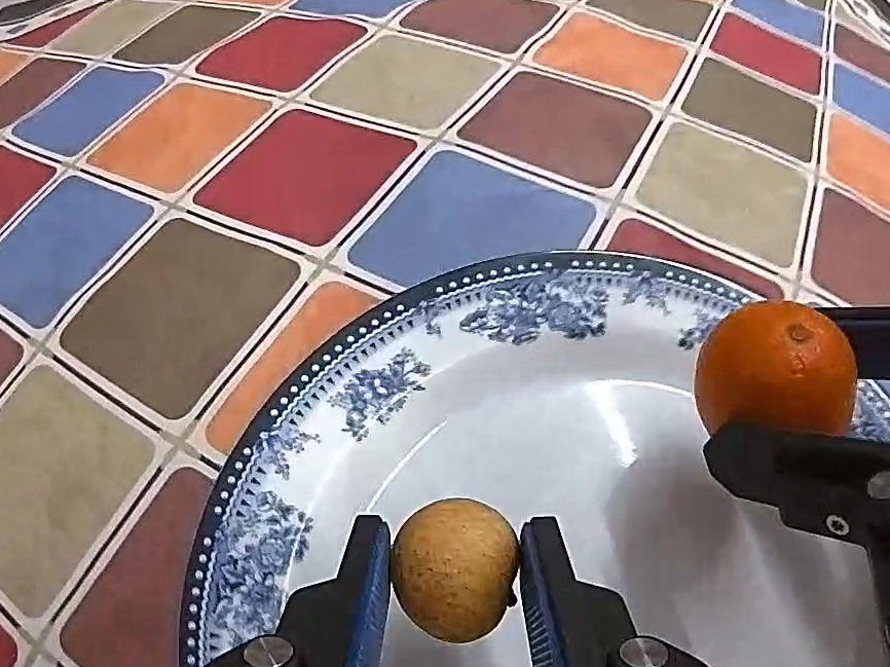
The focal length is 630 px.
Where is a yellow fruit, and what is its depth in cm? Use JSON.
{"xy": [458, 547], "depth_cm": 10.7}
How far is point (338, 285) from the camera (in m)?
0.21
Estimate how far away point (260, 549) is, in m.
0.15
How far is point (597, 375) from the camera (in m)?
0.18
